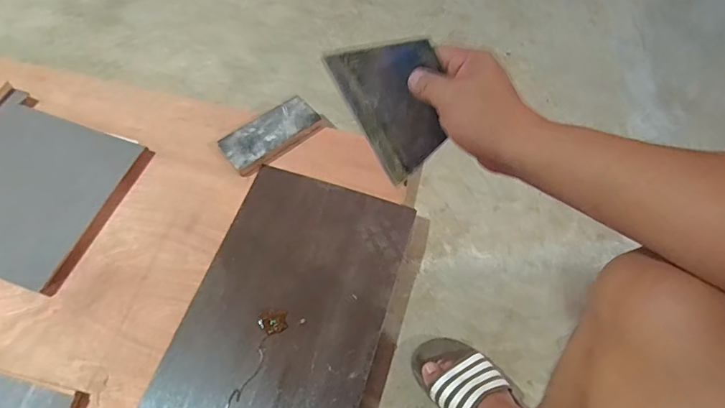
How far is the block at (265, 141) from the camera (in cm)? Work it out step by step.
Endpoints: (228, 161), (312, 107)
Physical size ≈ 19.9 cm
Apparent size = √((312 - 228)² + (161 - 107)²) = 100 px
Focal length ≈ 460 px
Depth = focal length × physical size / apparent size = 460 × 19.9 / 100 = 91.5 cm
